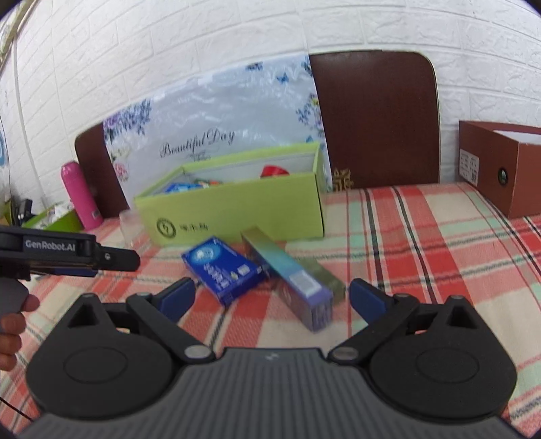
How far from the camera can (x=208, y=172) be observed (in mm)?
470

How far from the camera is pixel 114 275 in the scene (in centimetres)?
33.4

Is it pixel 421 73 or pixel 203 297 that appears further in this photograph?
pixel 421 73

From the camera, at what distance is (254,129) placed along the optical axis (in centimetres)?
41.6

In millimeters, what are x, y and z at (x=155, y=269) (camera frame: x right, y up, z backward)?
(-164, -72, -326)

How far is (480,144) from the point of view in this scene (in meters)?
0.278

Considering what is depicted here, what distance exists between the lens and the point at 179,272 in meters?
0.311

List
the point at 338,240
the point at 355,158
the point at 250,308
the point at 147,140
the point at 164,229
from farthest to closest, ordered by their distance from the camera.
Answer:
the point at 147,140, the point at 355,158, the point at 164,229, the point at 338,240, the point at 250,308

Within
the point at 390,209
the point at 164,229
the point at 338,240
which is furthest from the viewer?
the point at 164,229

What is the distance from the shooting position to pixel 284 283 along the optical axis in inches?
8.59

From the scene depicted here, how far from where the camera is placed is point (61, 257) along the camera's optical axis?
10.8 cm

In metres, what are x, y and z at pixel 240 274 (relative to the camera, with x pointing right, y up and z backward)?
(-0.031, -0.058, -0.257)

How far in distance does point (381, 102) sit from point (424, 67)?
0.108 meters

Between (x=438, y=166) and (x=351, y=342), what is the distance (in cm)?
43.6

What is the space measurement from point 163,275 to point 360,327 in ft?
0.828

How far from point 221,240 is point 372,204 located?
0.738ft

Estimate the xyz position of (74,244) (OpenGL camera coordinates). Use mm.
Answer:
(-120, -16, -118)

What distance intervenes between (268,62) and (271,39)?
0.173 feet

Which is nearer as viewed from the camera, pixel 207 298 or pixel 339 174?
pixel 207 298

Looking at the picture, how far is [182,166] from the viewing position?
0.477 metres

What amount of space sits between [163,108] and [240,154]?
0.187 meters

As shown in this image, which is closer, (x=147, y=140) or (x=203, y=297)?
(x=203, y=297)

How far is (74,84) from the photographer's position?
45.0 centimetres
